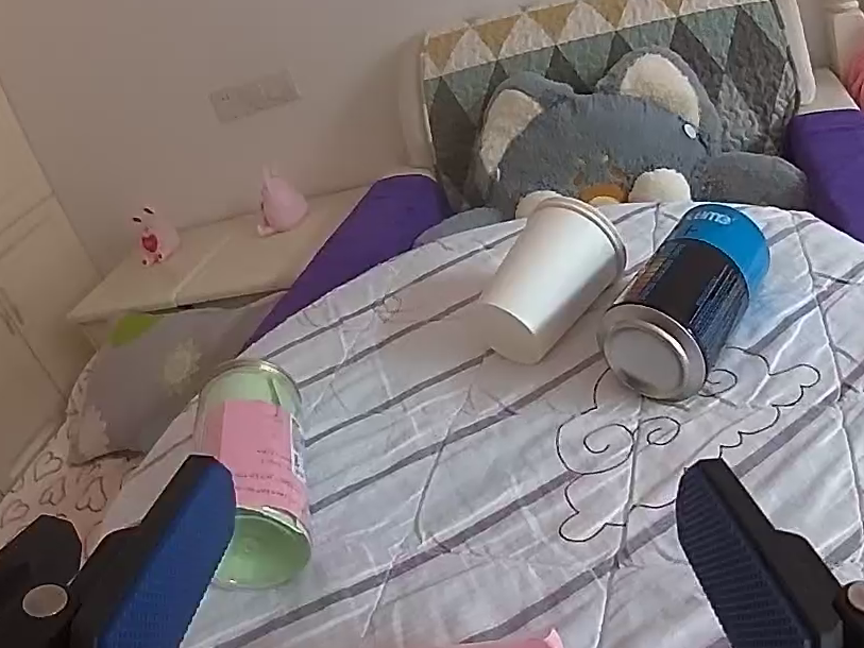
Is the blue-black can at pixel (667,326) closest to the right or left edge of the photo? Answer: right
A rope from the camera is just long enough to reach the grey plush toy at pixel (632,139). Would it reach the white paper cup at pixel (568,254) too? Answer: yes
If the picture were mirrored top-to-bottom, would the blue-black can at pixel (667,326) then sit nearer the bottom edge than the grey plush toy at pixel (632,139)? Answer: no
